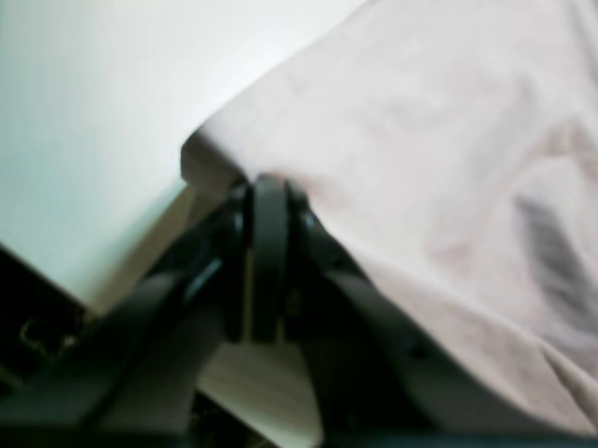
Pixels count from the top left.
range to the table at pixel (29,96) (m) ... 0.201
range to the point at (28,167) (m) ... 0.194
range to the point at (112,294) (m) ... 0.195
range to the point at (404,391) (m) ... 0.058
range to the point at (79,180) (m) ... 0.201
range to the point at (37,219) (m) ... 0.190
